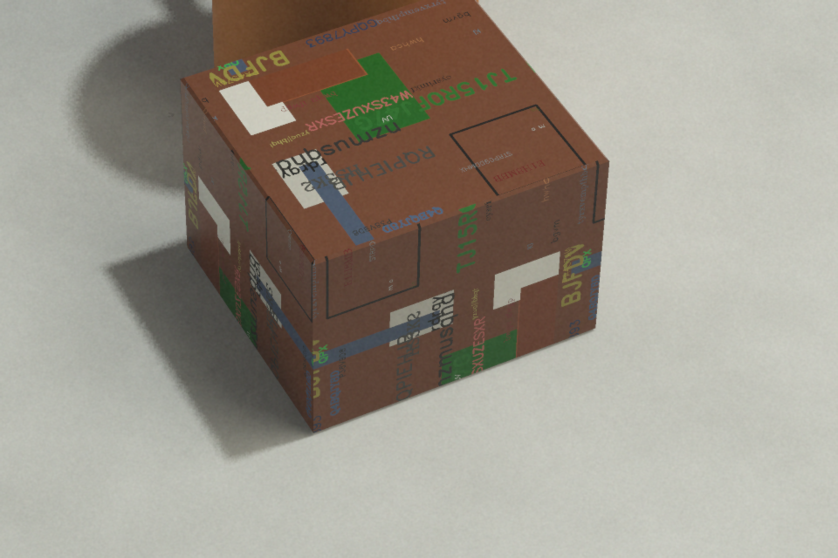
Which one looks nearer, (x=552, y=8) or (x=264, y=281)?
(x=264, y=281)

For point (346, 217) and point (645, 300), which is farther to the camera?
point (645, 300)

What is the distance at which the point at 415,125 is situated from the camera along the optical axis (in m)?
0.806

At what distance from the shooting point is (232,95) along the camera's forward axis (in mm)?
813

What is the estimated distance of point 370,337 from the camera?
0.799m

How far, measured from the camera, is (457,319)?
811 millimetres

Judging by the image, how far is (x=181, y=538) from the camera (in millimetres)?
789

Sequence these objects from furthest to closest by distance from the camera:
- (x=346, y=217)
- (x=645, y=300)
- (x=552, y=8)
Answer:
(x=552, y=8), (x=645, y=300), (x=346, y=217)

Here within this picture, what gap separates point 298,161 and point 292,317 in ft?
0.126

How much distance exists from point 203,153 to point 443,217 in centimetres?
7.3

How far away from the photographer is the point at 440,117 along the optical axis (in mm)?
808

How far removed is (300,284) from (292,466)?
51 millimetres

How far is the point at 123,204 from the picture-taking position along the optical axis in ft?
2.860

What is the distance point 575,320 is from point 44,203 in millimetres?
149

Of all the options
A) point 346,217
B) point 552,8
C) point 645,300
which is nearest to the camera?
point 346,217

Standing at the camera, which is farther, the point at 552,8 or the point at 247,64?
the point at 552,8

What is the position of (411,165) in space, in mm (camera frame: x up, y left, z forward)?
(28, 2, 796)

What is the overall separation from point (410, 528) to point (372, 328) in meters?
0.050

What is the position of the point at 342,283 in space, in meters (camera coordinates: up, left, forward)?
(-0.001, 0.018, 0.781)

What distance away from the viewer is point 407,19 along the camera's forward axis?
83.5cm

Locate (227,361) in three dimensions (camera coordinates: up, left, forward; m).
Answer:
(-0.021, 0.049, 0.831)

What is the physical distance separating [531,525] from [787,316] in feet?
0.330

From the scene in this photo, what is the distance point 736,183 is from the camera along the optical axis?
2.895ft
